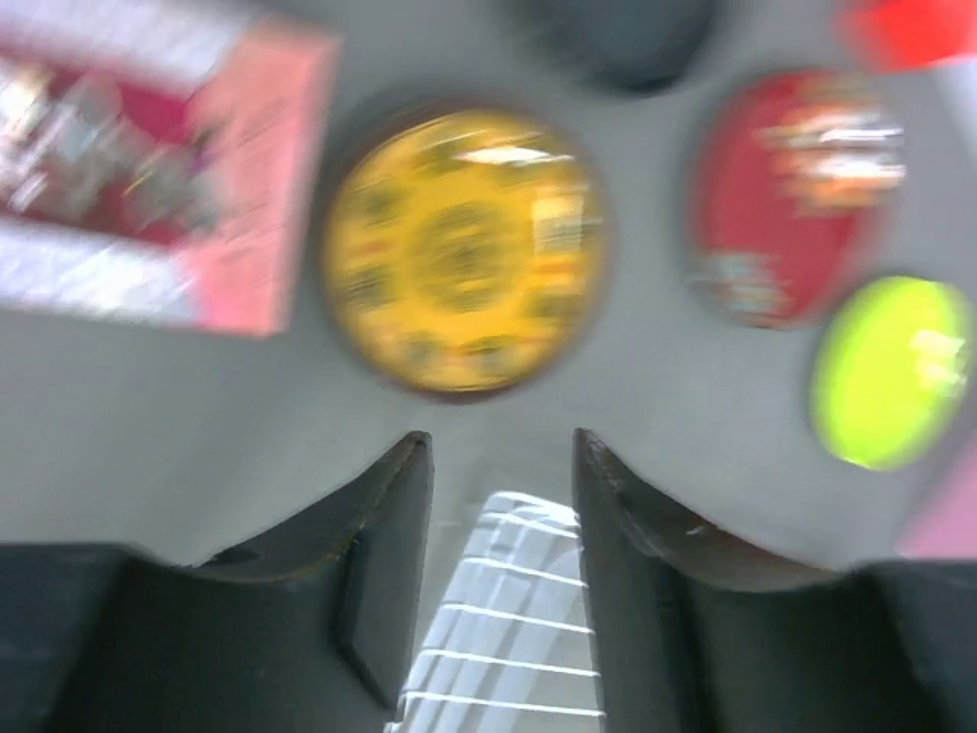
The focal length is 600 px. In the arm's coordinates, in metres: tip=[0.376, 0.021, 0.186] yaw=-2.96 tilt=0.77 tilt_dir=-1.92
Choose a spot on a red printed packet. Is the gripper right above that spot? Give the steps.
Red printed packet: pixel (161, 121)
Going straight down, the gripper lands at: (352, 334)
Gap right in the picture ≈ -0.075 m
Gap up in the picture ≈ 0.098 m
Picture right, in the arm's axes = (cos(yaw), sin(yaw)) = (cos(-2.96), sin(-2.96)) = (-0.984, -0.181)
Picture up, in the arm's axes = (-sin(yaw), cos(yaw)) = (0.181, -0.984)
Move = gap right × picture right + gap up × picture up = -0.075 × (-0.984, -0.181) + 0.098 × (0.181, -0.984) = (0.092, -0.083) m
Target = tip + move = (0.376, 0.021) + (0.092, -0.083) = (0.468, -0.062) m
Distance to move = √(0.092² + (-0.083)²) = 0.124 m
Lined up (within 0.02 m)? 0.124 ≥ 0.02, so no
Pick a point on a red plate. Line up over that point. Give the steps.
Red plate: pixel (799, 167)
Going straight down, the gripper lands at: (352, 334)
Gap right in the picture ≈ 0.307 m
Gap up in the picture ≈ 0.093 m
Picture right, in the arm's axes = (cos(yaw), sin(yaw)) = (cos(-2.96), sin(-2.96)) = (-0.984, -0.181)
Picture up, in the arm's axes = (-sin(yaw), cos(yaw)) = (0.181, -0.984)
Move = gap right × picture right + gap up × picture up = 0.307 × (-0.984, -0.181) + 0.093 × (0.181, -0.984) = (-0.285, -0.147) m
Target = tip + move = (0.376, 0.021) + (-0.285, -0.147) = (0.091, -0.126) m
Distance to move = √((-0.285)² + (-0.147)²) = 0.321 m
Lined up before moving (within 0.02 m)? 0.321 ≥ 0.02, so no
